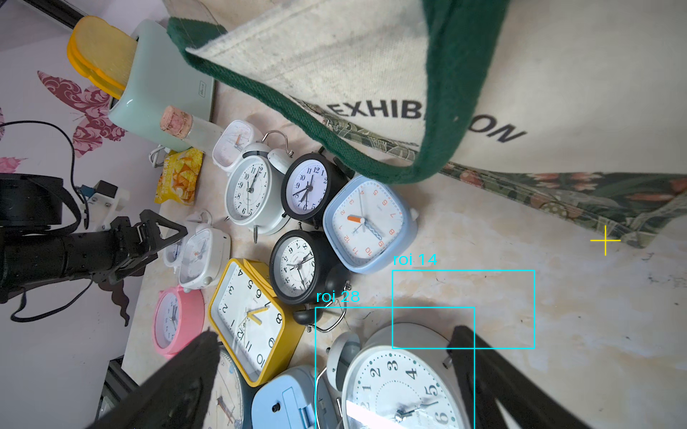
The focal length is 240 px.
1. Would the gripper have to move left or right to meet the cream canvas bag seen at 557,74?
right
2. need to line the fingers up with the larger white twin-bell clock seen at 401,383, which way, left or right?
right
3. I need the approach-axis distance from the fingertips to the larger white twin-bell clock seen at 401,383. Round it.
6 cm
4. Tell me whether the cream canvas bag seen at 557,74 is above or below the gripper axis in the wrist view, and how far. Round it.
9 cm up
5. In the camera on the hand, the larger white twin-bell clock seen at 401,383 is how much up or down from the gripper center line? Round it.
13 cm down
